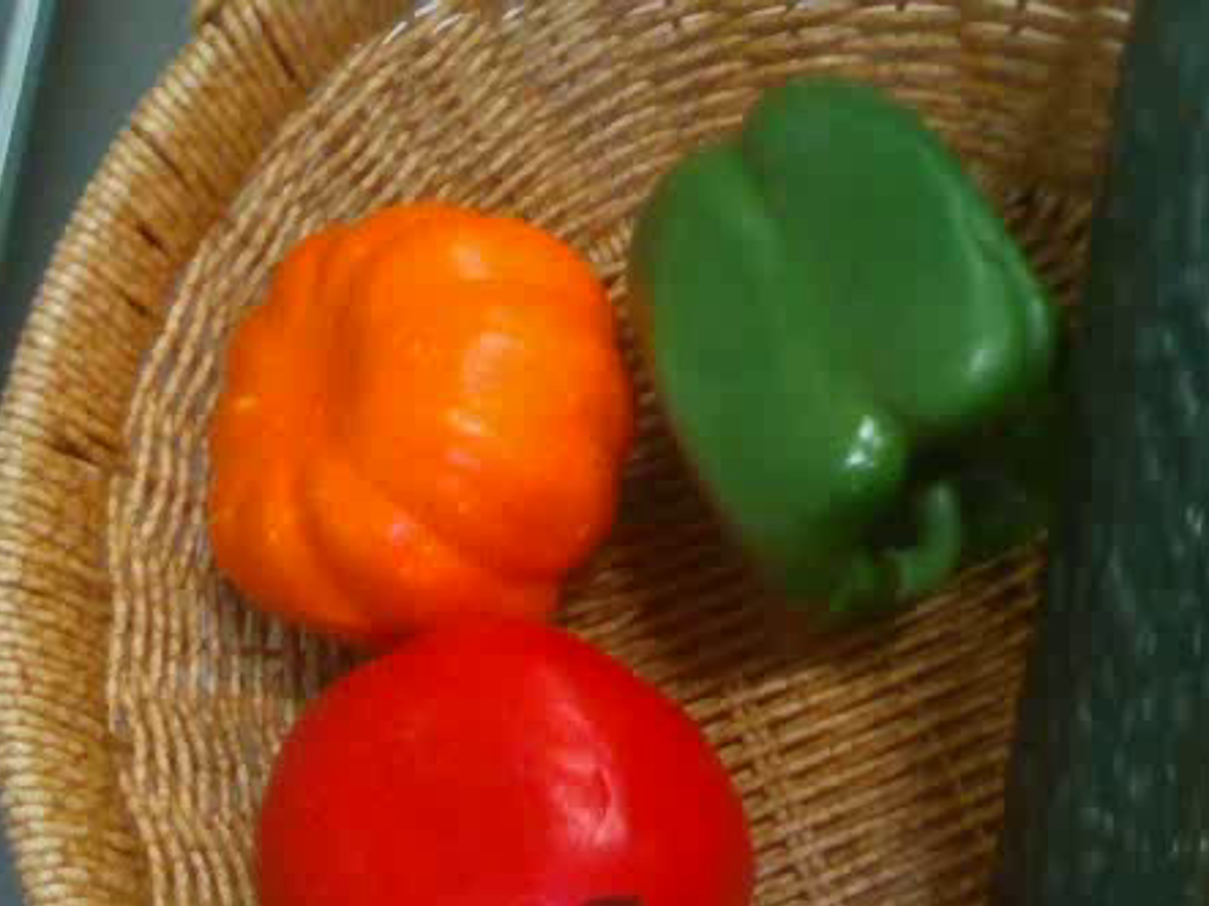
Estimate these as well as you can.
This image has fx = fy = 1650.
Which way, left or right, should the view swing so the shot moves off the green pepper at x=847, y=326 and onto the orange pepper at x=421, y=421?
left
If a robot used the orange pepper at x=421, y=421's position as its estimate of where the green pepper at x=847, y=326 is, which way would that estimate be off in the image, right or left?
left
